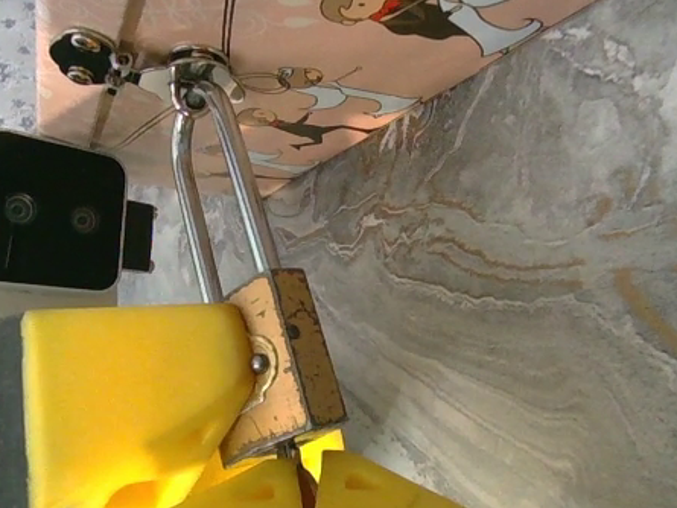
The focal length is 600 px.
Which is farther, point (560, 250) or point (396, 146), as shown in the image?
point (396, 146)

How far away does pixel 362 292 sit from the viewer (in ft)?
0.53

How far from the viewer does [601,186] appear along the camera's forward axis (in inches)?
3.85

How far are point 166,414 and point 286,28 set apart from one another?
0.231 feet

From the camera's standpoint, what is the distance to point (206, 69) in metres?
0.12

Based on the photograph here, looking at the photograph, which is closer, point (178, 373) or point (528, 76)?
point (178, 373)

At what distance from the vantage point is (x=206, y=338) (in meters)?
0.09

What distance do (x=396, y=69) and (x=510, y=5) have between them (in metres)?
0.03

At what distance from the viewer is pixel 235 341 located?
0.09 metres

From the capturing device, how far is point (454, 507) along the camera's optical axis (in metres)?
0.07

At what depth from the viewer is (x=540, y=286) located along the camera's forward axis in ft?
0.35

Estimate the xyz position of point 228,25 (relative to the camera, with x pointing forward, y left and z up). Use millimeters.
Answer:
(106, 20, 41)

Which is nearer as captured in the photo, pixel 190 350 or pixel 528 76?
pixel 190 350

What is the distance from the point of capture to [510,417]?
0.11 m

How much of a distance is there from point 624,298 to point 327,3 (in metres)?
0.07

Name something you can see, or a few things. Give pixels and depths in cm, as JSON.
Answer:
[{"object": "key", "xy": [306, 487], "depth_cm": 8.0}]

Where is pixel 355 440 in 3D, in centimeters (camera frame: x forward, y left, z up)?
(15.7, -0.4, -4.9)
